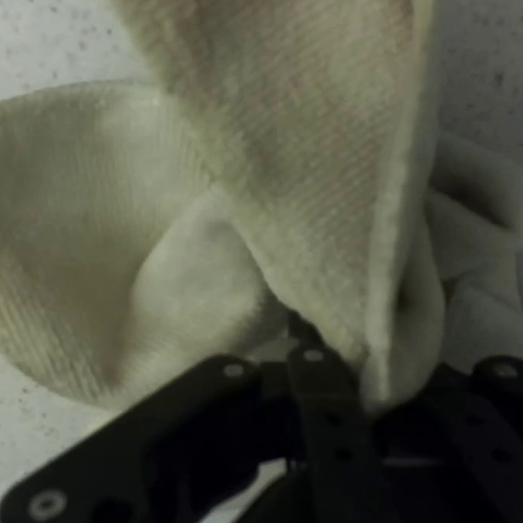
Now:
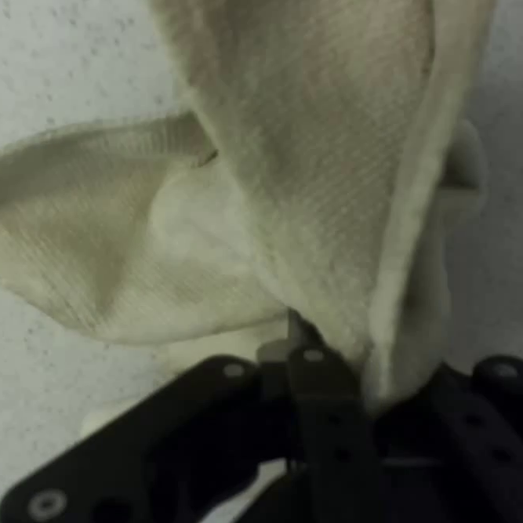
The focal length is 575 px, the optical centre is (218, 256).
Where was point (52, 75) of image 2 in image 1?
[34, 79]
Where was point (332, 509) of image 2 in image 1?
on the gripper
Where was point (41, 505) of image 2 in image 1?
on the gripper
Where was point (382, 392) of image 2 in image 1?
on the gripper
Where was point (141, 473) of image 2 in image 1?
on the gripper
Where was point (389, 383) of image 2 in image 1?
on the gripper
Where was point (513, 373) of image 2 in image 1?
on the gripper
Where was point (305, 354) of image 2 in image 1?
on the gripper
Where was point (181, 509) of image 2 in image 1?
on the gripper
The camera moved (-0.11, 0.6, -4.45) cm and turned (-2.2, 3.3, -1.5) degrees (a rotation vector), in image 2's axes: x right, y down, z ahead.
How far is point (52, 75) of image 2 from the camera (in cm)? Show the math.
In image 1: (34, 79)
Lens distortion: small
With the camera's turn undone = (34, 79) rotated by (2.2, -3.3, 1.5) degrees = (-1, 45)
Parallax in x = -1 - 52 = -53 px
Pixels from centre = -1 - 218 = -219 px
Depth = (focal length * move right - pixels from centre * move ahead) / parallax = (575 * (-0.11) - (-219) * (-4.45)) / (-53) = (-63.25 - 974.55) / (-53) = -1037.8 / (-53) = 19.6 cm
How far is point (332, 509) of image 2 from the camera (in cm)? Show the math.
In image 1: it moves with the camera, so can't triangulate
Depth by eye ≈ 7.5 cm
